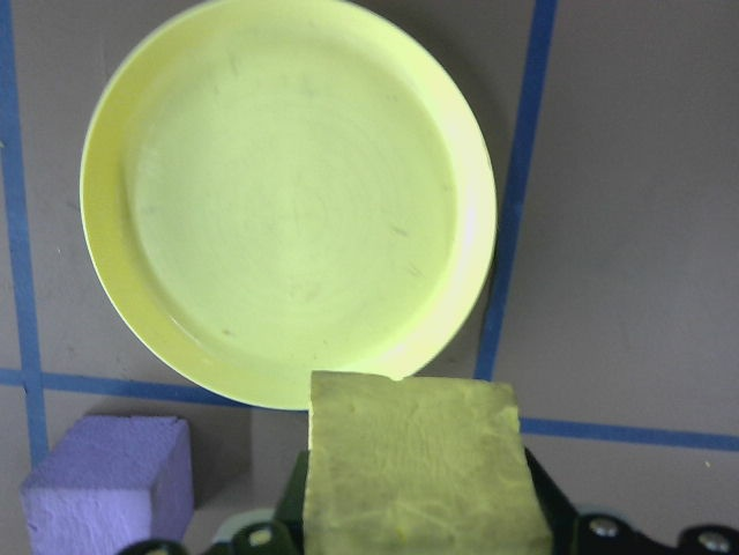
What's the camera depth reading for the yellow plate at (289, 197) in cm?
25.3 centimeters
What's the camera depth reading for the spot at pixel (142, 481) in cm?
24.2 centimeters
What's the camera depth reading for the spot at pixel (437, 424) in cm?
14.3 centimeters
